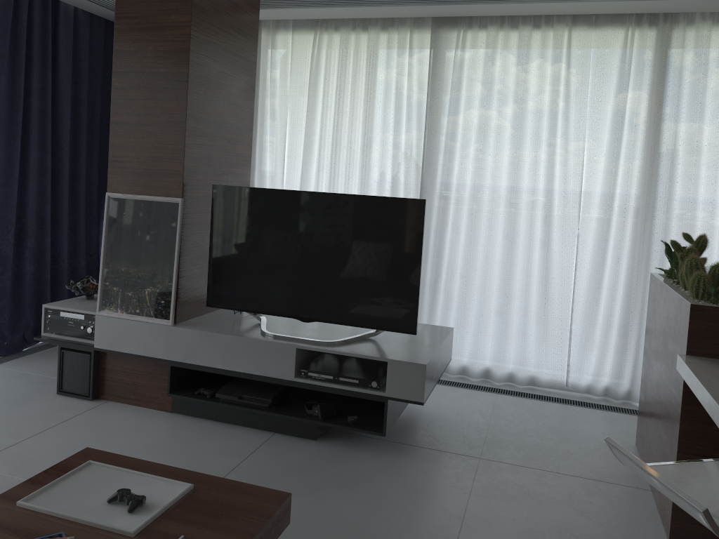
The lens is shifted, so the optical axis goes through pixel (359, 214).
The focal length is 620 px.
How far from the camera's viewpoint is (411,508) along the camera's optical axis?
2609mm

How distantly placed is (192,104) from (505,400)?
2.69m

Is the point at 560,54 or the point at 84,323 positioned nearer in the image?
the point at 84,323

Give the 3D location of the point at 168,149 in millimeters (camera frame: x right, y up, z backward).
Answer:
(-1054, 360, -3428)

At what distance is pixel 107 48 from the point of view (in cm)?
516

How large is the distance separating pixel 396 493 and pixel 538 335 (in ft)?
6.38

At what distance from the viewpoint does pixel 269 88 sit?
491cm

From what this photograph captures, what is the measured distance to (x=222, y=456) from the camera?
2.98 m

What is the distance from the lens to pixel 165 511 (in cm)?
184

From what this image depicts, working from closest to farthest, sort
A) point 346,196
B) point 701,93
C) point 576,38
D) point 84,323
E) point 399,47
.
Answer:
1. point 346,196
2. point 84,323
3. point 701,93
4. point 576,38
5. point 399,47

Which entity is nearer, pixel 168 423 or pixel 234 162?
pixel 168 423

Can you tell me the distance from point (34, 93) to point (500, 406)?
12.7 ft

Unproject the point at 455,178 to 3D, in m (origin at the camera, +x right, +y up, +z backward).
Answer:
(0.69, 0.26, -4.48)

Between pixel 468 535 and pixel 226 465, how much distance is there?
115 centimetres

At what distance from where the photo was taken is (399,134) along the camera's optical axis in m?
4.56

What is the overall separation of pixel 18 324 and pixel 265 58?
2.69 meters

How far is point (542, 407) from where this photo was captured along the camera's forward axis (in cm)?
395

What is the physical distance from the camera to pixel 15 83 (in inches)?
169

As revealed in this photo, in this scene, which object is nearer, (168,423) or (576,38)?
(168,423)

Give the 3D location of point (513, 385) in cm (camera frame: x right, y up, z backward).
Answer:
(108, -121, -436)

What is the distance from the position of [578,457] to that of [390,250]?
1.46 m

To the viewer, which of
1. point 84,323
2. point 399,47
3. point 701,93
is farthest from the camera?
point 399,47

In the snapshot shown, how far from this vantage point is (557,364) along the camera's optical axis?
14.0 ft
